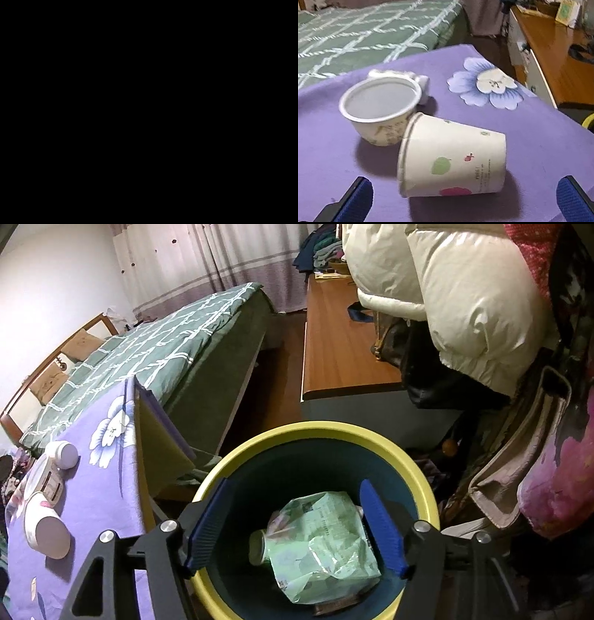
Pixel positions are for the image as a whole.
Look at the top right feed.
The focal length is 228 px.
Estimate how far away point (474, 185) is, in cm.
18.2
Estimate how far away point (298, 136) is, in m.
0.261
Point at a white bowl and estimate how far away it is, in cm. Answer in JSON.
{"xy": [381, 111], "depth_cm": 27.4}
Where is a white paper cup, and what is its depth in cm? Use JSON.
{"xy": [453, 161], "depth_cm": 18.0}
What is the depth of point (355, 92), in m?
0.262
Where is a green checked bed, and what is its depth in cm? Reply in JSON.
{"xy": [327, 52], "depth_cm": 101.3}
